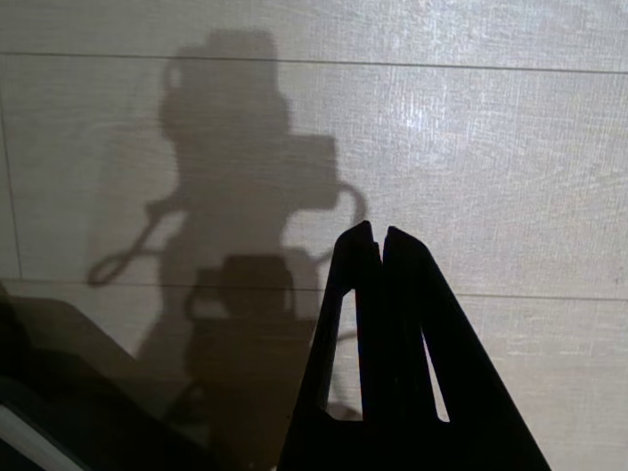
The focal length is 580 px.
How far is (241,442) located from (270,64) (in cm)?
35.4

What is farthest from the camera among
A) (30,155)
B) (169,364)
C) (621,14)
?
(169,364)

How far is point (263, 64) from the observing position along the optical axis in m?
0.483

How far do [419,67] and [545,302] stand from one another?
0.238 metres

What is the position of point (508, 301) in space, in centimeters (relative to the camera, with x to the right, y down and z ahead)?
(17.7, 6.0, 51.7)

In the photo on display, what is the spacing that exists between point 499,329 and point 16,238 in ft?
1.460

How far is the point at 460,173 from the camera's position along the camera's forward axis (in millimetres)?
494

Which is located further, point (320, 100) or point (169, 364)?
point (169, 364)

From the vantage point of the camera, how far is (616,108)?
47.6cm

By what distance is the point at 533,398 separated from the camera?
21.11 inches

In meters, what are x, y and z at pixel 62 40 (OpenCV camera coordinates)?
(-0.204, -0.159, 0.487)

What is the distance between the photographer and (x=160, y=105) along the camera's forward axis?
1.624 ft

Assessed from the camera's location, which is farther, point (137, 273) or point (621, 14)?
point (137, 273)

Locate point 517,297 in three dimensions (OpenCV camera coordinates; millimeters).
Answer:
(186, 57, 516)

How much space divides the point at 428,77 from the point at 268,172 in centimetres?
15.5

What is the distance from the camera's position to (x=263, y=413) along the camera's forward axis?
553 mm

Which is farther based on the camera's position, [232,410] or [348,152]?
[232,410]

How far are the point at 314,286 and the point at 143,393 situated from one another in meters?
0.198

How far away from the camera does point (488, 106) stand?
481 millimetres

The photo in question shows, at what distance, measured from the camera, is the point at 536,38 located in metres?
0.467

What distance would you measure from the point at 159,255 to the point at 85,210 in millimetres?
74

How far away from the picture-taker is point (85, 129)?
1.647ft

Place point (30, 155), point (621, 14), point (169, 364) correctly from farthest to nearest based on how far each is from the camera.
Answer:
point (169, 364), point (30, 155), point (621, 14)
